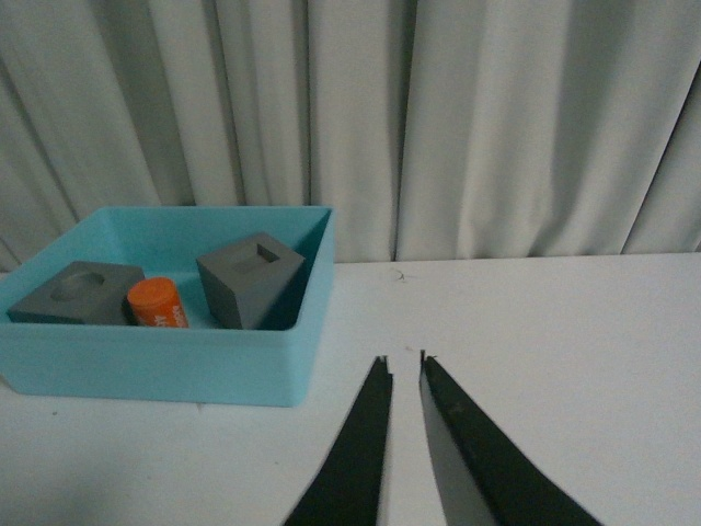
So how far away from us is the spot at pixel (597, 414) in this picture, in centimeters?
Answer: Close to 40.4 centimeters.
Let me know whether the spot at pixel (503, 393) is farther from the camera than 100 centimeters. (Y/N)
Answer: N.
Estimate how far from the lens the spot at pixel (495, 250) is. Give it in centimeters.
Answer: 63.1 centimeters or so.
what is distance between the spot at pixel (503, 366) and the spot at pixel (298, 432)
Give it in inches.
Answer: Around 8.7 inches.
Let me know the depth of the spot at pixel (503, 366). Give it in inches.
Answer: It's about 18.0 inches away.
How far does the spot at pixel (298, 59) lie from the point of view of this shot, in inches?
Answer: That's 18.6 inches.
